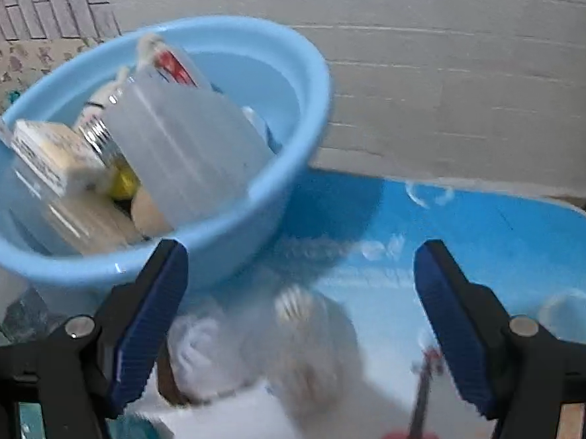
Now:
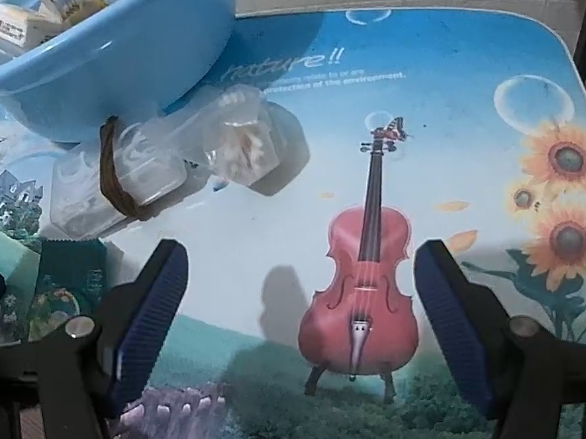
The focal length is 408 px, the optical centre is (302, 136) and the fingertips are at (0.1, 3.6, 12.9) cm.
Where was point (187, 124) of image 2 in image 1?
[247, 331]
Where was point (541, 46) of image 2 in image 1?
out of view
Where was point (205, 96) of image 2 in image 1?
[263, 288]
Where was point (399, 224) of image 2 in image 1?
out of view
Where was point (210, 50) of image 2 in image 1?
[268, 229]
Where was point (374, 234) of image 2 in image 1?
out of view
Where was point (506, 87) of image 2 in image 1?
[551, 306]
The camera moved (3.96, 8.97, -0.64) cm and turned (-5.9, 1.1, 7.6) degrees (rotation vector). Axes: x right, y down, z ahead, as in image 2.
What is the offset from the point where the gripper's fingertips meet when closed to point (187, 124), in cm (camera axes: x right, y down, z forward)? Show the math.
Match in image 1: (247, 331)
Lens distortion: too large to triangulate
Depth by eye ≈ 20.3 cm
Right of the camera ≈ -5.9 cm
Down from the camera ≈ -0.7 cm
Offset = (right, down, depth) − fingertips = (-5.9, -0.7, 20.3) − (0.1, 3.6, 12.9) = (-6.0, -4.3, 7.4) cm
Would closing now pinch that exact spot? no
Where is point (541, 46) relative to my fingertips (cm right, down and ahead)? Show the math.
Match in image 1: out of view, so can't triangulate
Depth by eye ≈ 23.4 cm
Right of the camera ≈ 16.1 cm
Down from the camera ≈ -6.0 cm
Offset = (right, down, depth) − fingertips = (16.1, -6.0, 23.4) − (0.1, 3.6, 12.9) = (16.0, -9.6, 10.5) cm
Would closing now pinch that exact spot? no
